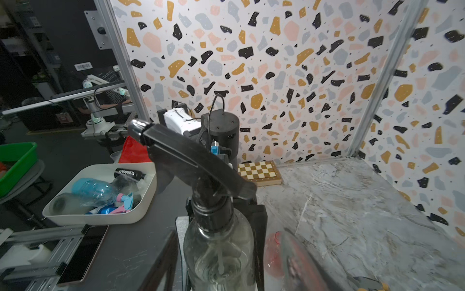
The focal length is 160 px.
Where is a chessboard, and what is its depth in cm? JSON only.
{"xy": [260, 173], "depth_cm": 74.6}
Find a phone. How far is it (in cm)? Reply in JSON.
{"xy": [75, 273], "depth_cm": 48.6}
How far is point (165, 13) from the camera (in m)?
0.529
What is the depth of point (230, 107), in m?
0.716
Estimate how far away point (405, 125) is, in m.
0.640
